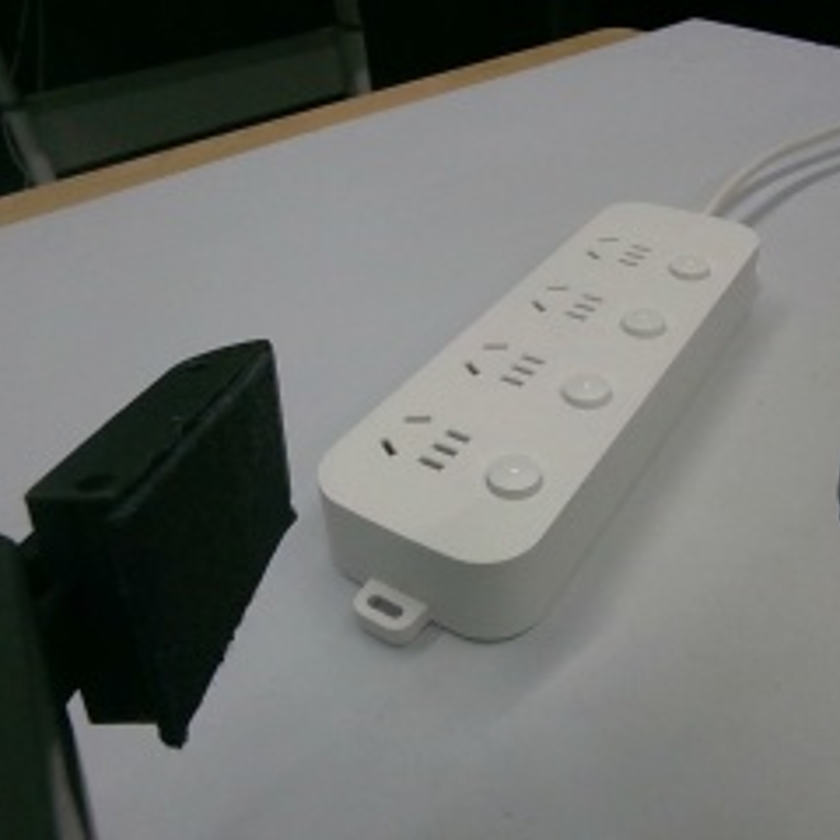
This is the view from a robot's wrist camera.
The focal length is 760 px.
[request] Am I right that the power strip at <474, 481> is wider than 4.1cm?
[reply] yes
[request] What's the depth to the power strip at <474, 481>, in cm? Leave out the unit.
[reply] 20.3
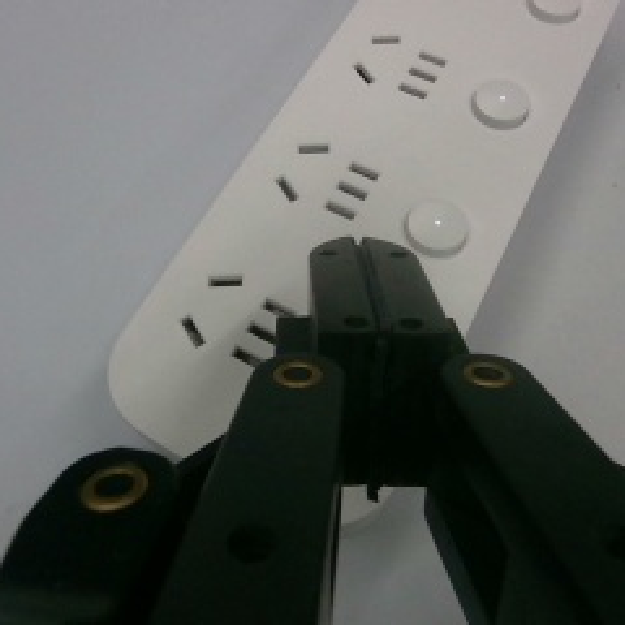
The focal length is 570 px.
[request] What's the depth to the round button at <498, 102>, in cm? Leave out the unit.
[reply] 14.9
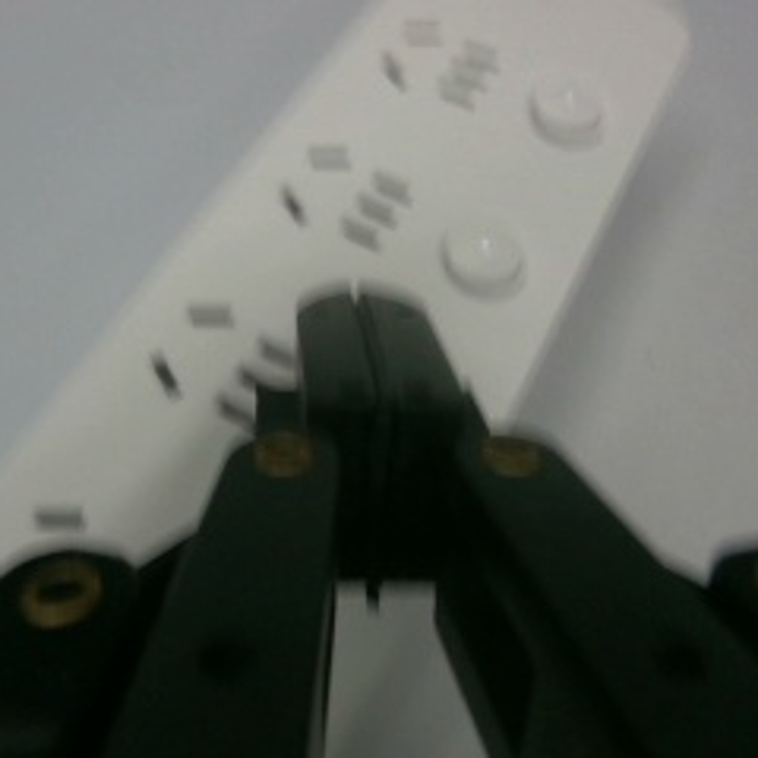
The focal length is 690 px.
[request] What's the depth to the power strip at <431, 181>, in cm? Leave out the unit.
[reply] 13.7
